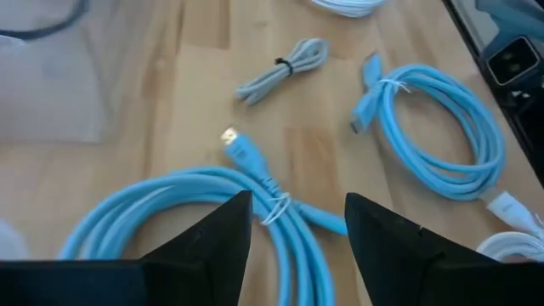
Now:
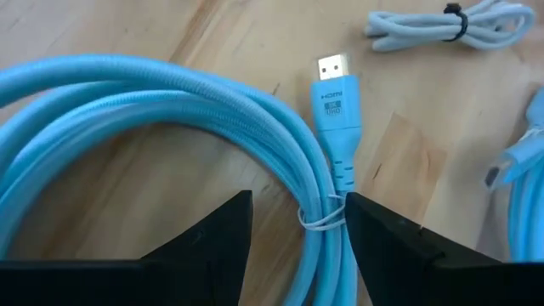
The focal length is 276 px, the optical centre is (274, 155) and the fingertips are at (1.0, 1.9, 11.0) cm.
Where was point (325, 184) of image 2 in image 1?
[263, 194]
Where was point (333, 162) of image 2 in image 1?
[260, 181]
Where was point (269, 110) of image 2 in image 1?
[213, 174]
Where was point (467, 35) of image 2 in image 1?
[296, 67]
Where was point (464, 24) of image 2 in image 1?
[289, 65]
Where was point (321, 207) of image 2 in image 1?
[266, 208]
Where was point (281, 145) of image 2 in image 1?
[229, 188]
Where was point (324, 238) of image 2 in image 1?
[279, 224]
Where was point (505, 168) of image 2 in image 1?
[356, 120]
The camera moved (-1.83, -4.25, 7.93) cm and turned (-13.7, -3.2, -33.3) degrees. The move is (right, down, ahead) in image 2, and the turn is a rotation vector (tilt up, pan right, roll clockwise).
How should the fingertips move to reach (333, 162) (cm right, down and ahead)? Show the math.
In image 1: (260, 181)
Lens distortion: small
Without the rotation = (260, 181) rotated by (13.7, 3.2, 33.3) degrees = (281, 111)
Disparity in x = 281 - 333 = -52 px
Pixels from centre = 281 - 274 = 7 px
Depth = (focal length * move right - pixels from centre * move ahead) / disparity = (276 * (-1.83) - 7 * 7.93) / (-52) = (-505.08 - 55.51) / (-52) = -560.59 / (-52) = 10.8 cm
Right of the camera = (x - centre x) * depth / focal length = (333 - 274) * 10.8 / 276 = 2.3 cm
Down from the camera = (y - centre y) * depth / focal length = (162 - 155) * 10.8 / 276 = 0.3 cm
From the fingertips = (right, down, depth) - fingertips = (2.3, 0.3, 10.8) - (1.0, 1.9, 11.0) = (1.3, -1.6, -0.2) cm
Between the fingers? maybe
